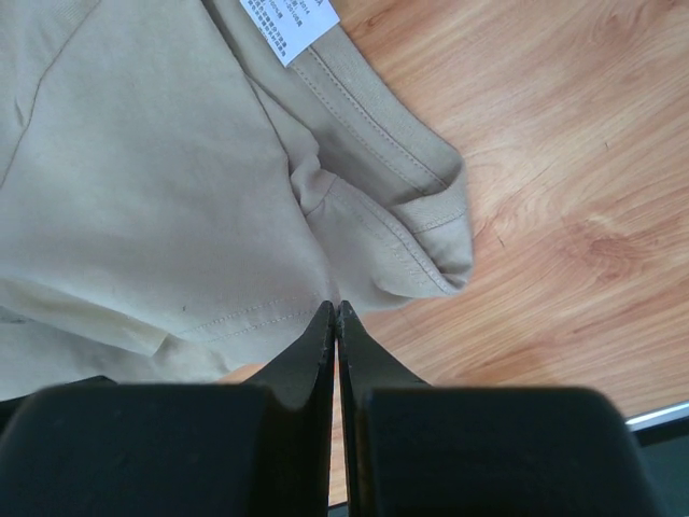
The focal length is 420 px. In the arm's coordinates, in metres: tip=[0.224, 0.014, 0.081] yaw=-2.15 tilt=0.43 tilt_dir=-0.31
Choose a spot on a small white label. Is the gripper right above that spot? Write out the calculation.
Small white label: pixel (291, 24)
Going straight down, the gripper lands at: (351, 252)
Gap right in the image ≈ -0.025 m
Gap up in the image ≈ 0.095 m
Image right, in the arm's axes = (cos(yaw), sin(yaw)) = (cos(-2.15), sin(-2.15)) = (-0.547, -0.837)
Image up, in the arm's axes = (-sin(yaw), cos(yaw)) = (0.837, -0.547)
Move = gap right × image right + gap up × image up = -0.025 × (-0.547, -0.837) + 0.095 × (0.837, -0.547) = (0.093, -0.031) m
Goal = tip + move = (0.224, 0.014) + (0.093, -0.031) = (0.317, -0.017) m
Distance to move = √(0.093² + (-0.031)²) = 0.098 m
Lined up (within 0.02 m)? 0.098 ≥ 0.02, so no
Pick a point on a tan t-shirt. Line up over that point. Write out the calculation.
Tan t-shirt: pixel (199, 189)
Going straight down, the gripper lands at: (351, 252)
Gap right in the image ≈ -0.072 m
Gap up in the image ≈ 0.028 m
Image right, in the arm's axes = (cos(yaw), sin(yaw)) = (cos(-2.15), sin(-2.15)) = (-0.547, -0.837)
Image up, in the arm's axes = (-sin(yaw), cos(yaw)) = (0.837, -0.547)
Move = gap right × image right + gap up × image up = -0.072 × (-0.547, -0.837) + 0.028 × (0.837, -0.547) = (0.063, 0.045) m
Goal = tip + move = (0.224, 0.014) + (0.063, 0.045) = (0.287, 0.059) m
Distance to move = √(0.063² + 0.045²) = 0.077 m
Lined up to begin with (within 0.02 m)? 0.077 ≥ 0.02, so no
